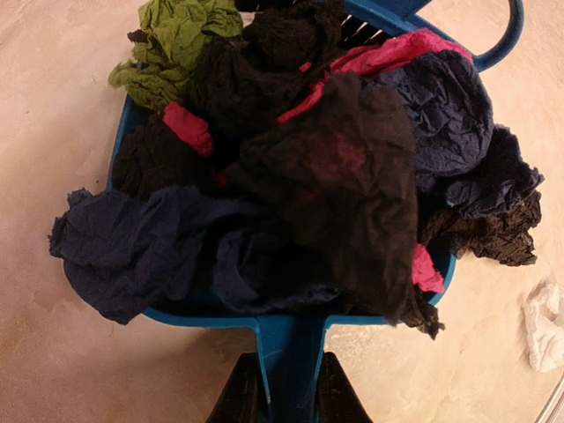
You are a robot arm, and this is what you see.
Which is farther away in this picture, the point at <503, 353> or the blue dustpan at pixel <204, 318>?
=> the point at <503, 353>
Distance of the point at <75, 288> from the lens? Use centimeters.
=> approximately 7.2 centimetres
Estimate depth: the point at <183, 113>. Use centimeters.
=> approximately 8.0 centimetres
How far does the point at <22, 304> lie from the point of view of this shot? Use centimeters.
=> approximately 9.0 centimetres
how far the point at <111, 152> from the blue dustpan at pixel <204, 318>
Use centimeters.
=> approximately 7.5 centimetres
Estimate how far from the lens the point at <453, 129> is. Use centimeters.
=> approximately 7.3 centimetres
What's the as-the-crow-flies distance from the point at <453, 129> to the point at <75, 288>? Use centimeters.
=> approximately 11.3 centimetres
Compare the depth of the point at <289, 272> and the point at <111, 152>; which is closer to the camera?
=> the point at <289, 272>
